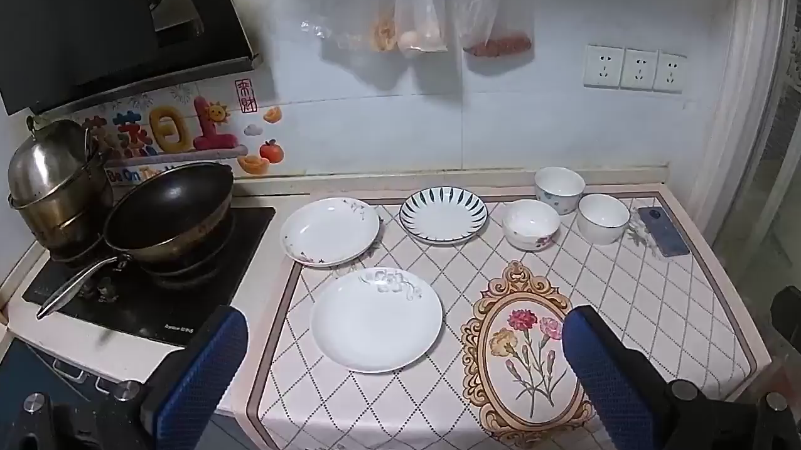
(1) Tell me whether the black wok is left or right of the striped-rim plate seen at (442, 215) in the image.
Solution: left
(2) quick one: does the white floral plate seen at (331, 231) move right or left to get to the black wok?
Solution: left
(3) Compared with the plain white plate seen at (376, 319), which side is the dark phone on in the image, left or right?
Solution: right
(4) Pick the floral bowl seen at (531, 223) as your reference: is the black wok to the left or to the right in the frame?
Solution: left
